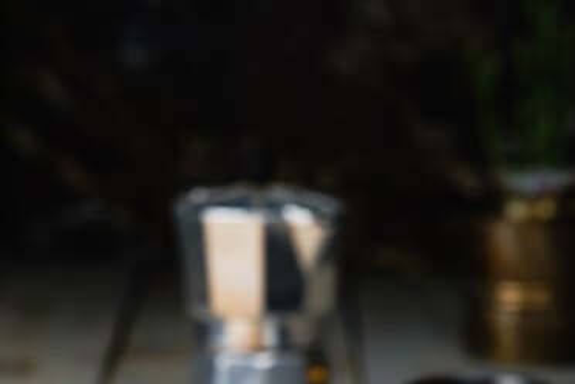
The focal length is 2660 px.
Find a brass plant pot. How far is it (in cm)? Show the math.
Location: (537, 281)
Opposite edges: (524, 361), (549, 194)
Span in pixels = √((549 − 524)² + (361 − 194)²) = 169 px
Actual span ≈ 10.1 cm
Distance = focal length × actual span ÷ span in pixels = 2660 × 10.1 ÷ 169 = 159.0 cm
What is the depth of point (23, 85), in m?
2.028
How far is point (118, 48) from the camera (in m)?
2.021
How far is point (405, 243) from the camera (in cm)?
207.4
